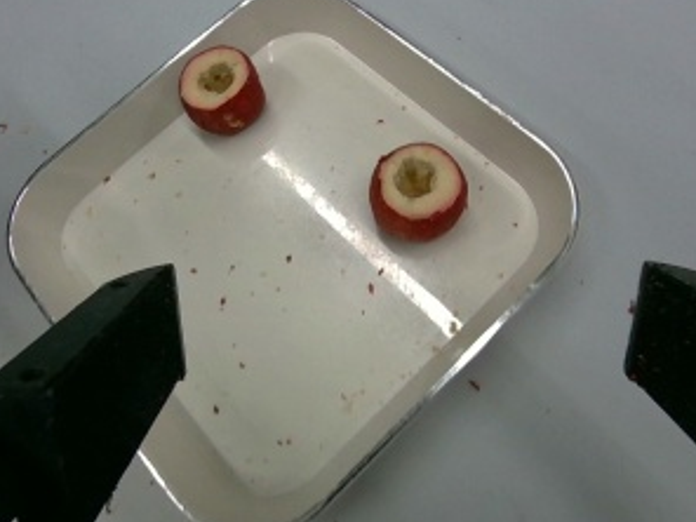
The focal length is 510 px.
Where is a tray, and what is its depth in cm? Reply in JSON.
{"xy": [337, 316], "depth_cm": 16.5}
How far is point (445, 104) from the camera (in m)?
0.179
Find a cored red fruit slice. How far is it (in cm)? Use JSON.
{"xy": [224, 99], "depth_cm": 17.6}
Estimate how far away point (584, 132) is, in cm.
17.9
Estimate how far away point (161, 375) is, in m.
0.084
